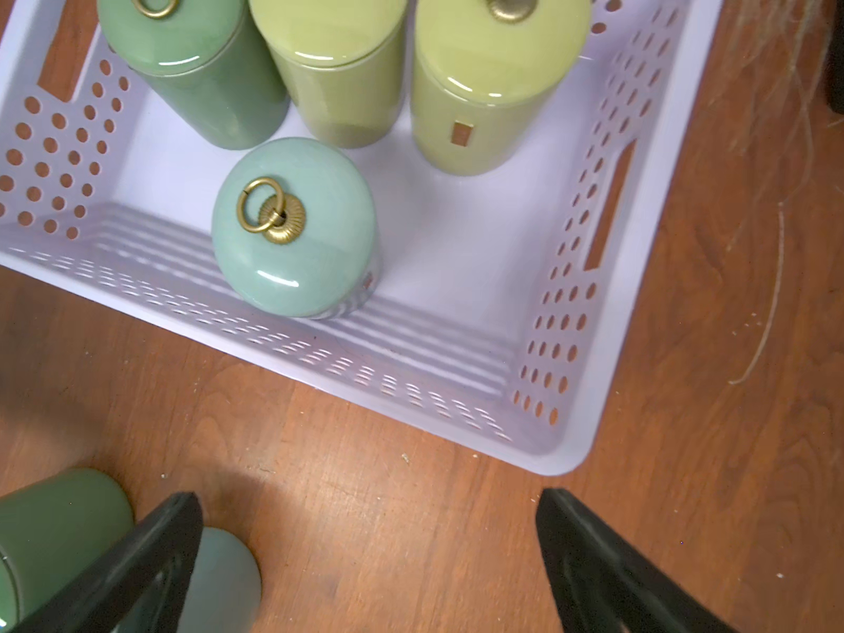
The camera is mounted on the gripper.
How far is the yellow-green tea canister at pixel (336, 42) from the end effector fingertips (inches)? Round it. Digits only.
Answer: 7
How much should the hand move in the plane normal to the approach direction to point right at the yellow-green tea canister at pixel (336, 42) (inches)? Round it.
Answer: 1 to the left and 5 up
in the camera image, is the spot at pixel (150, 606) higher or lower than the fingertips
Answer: lower
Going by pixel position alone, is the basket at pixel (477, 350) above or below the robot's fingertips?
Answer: above
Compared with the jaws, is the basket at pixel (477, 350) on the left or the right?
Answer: right
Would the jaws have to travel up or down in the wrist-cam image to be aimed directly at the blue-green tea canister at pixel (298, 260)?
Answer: up
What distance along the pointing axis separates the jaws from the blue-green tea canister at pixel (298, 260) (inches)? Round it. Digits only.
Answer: 3
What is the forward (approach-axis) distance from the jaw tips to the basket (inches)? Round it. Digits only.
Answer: 6
